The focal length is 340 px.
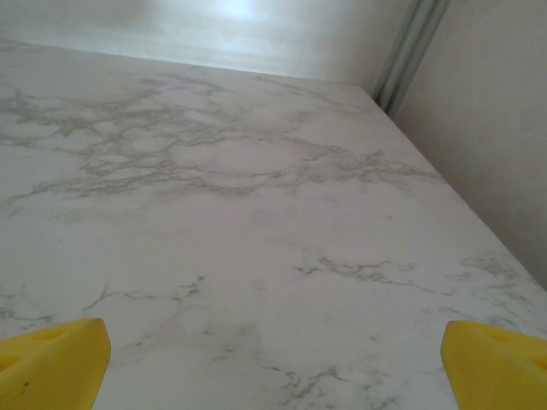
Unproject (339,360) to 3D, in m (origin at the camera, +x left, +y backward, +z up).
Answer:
(-0.037, -0.187, -0.085)

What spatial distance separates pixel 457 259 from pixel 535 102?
186 millimetres

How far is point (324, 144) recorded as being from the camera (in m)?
0.364

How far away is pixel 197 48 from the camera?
1.440 feet

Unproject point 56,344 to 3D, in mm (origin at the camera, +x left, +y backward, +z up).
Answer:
(48, -75, -31)

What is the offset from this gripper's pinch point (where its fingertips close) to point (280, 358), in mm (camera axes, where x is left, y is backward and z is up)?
(-3, -88, -45)

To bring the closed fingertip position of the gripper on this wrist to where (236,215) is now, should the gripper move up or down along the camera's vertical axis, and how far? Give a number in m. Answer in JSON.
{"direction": "up", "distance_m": 0.030}

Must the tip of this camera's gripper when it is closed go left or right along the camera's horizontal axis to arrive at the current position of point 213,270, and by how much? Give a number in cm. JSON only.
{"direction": "left", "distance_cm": 3.9}

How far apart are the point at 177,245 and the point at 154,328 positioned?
59 millimetres

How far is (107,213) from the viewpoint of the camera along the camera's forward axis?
0.755 feet

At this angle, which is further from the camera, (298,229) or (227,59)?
(227,59)

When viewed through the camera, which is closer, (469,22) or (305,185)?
(305,185)

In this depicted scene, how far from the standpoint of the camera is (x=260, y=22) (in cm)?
43.3

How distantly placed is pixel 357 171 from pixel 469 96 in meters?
0.184

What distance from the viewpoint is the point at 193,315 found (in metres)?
0.189

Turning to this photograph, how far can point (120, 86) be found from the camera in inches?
14.31

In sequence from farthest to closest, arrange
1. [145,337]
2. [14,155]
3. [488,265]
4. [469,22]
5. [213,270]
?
[469,22] > [488,265] > [14,155] > [213,270] > [145,337]

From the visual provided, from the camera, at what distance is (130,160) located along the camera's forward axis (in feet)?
0.908

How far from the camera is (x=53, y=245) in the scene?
0.664ft

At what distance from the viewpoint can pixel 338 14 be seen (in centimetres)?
44.7

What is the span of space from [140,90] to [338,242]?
272 millimetres

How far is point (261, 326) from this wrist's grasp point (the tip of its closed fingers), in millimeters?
105

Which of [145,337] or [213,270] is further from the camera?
[213,270]

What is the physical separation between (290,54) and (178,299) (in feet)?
1.293

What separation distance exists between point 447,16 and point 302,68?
19.7 cm

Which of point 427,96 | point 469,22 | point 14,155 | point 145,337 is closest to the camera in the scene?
point 145,337

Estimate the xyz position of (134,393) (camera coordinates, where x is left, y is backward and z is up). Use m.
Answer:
(0.064, -0.154, -0.086)
